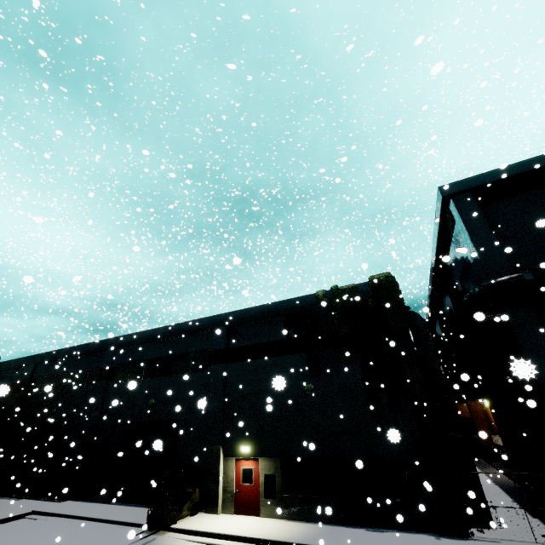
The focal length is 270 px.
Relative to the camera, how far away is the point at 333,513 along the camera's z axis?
1213 centimetres

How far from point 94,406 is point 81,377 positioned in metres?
3.99

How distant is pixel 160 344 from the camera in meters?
20.8

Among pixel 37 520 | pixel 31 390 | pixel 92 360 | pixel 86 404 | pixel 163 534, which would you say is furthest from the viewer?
pixel 31 390

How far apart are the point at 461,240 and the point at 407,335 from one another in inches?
339

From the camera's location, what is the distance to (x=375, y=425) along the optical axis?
1283 centimetres

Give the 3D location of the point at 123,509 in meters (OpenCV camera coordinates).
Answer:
(-8.52, 13.59, 15.62)

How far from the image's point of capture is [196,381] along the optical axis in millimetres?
18078

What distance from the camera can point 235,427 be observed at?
51.4ft

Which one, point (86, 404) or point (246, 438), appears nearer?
point (246, 438)

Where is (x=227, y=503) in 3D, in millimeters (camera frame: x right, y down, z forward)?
(-2323, 12011, 14156)

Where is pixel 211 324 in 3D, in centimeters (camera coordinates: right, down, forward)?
(-429, 369, 1922)

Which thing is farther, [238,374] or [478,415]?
[478,415]

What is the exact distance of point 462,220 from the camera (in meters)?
14.9

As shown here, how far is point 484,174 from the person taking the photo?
15.1 metres

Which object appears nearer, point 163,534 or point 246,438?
point 163,534

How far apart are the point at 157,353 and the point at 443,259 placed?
1993 cm

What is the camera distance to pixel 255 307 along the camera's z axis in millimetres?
18219

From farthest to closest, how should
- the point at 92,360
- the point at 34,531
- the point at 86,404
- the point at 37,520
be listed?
the point at 92,360, the point at 86,404, the point at 37,520, the point at 34,531

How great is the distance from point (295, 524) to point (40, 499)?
19.5 metres

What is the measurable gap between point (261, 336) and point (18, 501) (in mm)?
20323

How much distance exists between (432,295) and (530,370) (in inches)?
1189

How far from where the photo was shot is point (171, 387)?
18703 millimetres
